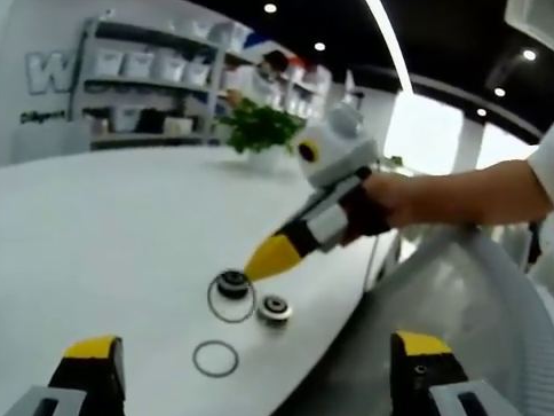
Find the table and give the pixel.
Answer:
(50, 241)

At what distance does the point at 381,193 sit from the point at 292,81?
12.369 ft

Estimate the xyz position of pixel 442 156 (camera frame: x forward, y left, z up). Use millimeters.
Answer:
(4185, -3510, 1132)

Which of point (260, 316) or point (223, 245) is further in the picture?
point (223, 245)

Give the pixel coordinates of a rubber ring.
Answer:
(228, 320)

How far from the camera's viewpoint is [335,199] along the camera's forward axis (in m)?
0.204

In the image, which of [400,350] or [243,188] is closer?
[400,350]

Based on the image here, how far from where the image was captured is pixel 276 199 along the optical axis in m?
0.711

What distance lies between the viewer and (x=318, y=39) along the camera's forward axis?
3.955m

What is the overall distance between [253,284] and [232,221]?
207 mm

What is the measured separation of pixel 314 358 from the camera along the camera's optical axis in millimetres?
227

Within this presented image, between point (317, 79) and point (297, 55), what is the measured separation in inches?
23.93

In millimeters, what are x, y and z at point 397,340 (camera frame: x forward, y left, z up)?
(89, -57, -59)

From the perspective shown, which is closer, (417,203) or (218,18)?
(417,203)

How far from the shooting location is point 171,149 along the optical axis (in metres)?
1.186

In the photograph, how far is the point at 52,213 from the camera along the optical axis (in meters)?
0.348

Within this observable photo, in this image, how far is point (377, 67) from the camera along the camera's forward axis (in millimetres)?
4063

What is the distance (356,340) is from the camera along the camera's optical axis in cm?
26.7

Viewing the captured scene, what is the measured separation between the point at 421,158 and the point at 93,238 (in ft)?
17.956
